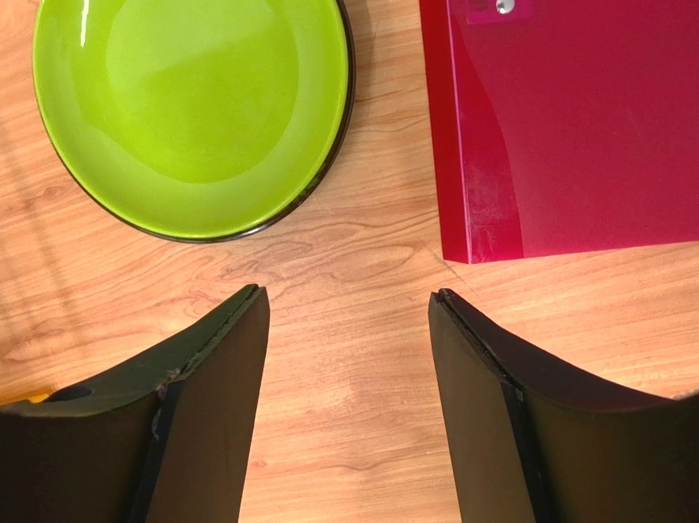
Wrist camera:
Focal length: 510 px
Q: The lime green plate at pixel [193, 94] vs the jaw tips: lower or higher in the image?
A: higher
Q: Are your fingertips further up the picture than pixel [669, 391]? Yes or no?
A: yes
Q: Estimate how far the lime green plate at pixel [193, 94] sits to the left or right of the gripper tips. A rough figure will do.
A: 7 centimetres to the left
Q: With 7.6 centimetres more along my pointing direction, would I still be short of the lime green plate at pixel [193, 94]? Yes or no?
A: yes
